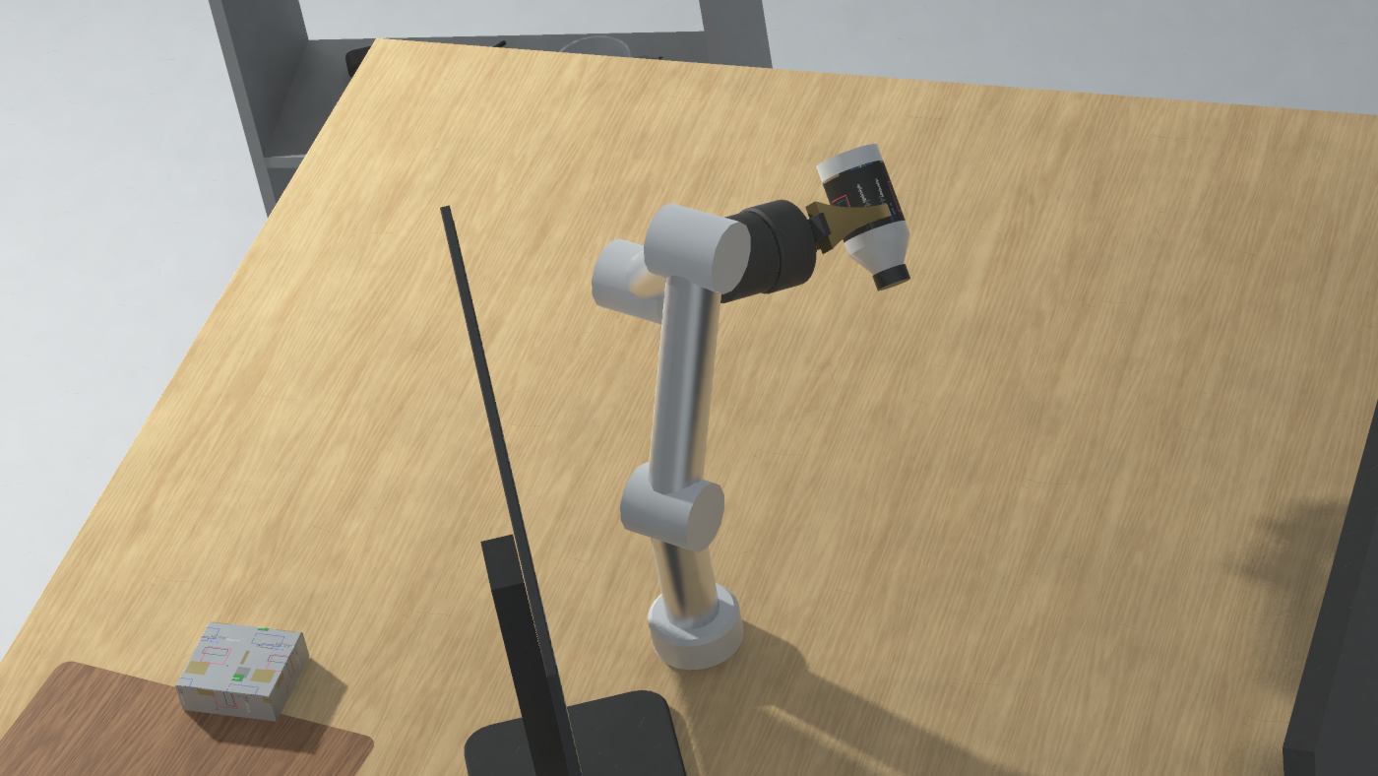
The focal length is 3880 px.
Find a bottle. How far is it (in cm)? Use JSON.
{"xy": [869, 188], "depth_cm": 325.6}
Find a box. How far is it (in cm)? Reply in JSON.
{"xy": [242, 671], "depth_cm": 321.4}
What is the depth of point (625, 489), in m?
3.10
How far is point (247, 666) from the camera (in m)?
3.22
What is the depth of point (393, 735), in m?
3.17
